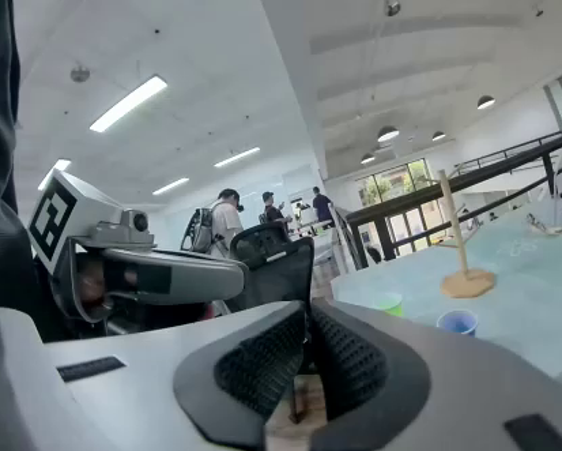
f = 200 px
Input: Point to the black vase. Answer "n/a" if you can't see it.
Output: n/a
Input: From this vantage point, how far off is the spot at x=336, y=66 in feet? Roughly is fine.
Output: 10ft.
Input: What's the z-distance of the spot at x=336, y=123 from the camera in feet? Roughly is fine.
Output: 16ft.
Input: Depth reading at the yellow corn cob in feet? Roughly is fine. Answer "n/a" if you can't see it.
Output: n/a
